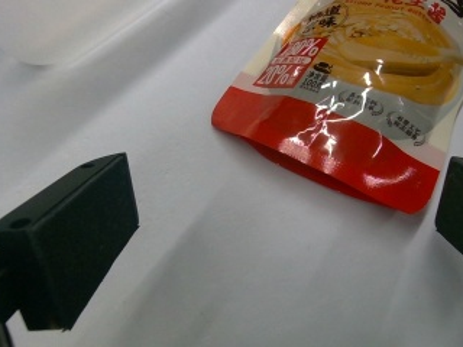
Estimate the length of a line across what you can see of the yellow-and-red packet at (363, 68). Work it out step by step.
Real size: about 9.0 cm
Edges: (275, 31), (458, 109)
Size in the image = sqrt((458 - 275)^2 + (109 - 31)^2) = 199 px
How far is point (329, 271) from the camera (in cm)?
10.7
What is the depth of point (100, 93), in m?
0.153
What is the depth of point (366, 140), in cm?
10.9
